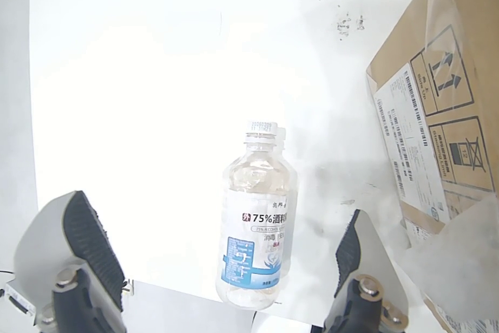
**Question:** Does a 7 centimetres opening suffice to grasp the blue-and-white label at (253, 217) across its width? Reply YES or NO.
**Answer:** YES.

**Question:** how long the blue-and-white label at (253, 217) in real life
(in centimeters) Digits only.
**Answer:** 8.8

**Question:** Quick check: width of the bottle at (256, 182), in centimeters? Digits only.
**Answer:** 5.8

**Question:** How long is the bottle at (256, 182) in reality, in centimeters? Digits only.
**Answer:** 17.6

**Question:** Depth reading at the blue-and-white label at (253, 217), in centimeters? Digits only.
**Answer:** 22.9

